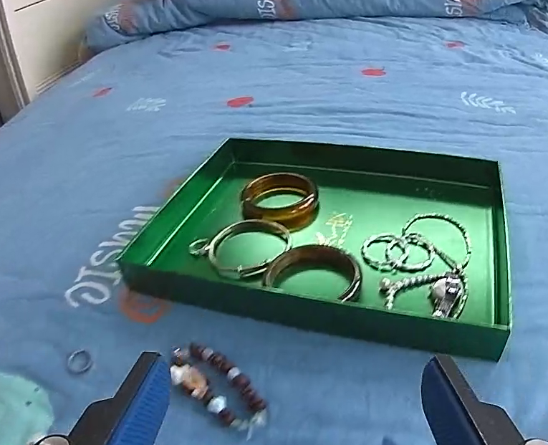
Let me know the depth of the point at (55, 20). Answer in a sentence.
I'd estimate 1.451 meters.

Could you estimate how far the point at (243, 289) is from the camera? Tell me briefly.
0.303 meters or so.

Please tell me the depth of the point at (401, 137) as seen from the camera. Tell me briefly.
Around 0.535 meters.

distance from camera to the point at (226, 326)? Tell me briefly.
0.318 meters or so.

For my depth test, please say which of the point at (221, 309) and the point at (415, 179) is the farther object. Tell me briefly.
Farther: the point at (415, 179)

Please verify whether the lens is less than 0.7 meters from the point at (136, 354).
yes

